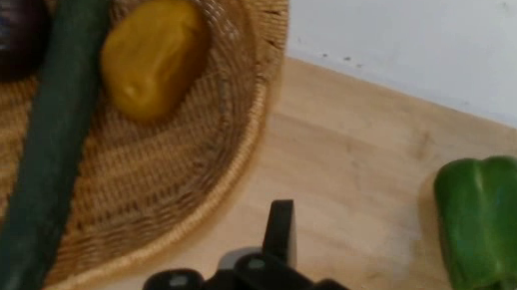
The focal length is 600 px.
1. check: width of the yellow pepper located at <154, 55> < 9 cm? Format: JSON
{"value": true}
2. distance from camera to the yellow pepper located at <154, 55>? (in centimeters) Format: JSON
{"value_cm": 40.5}
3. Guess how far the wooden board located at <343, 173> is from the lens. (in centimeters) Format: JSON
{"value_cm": 42.7}
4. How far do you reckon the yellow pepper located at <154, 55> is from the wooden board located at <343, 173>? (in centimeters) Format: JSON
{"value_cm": 15.4}
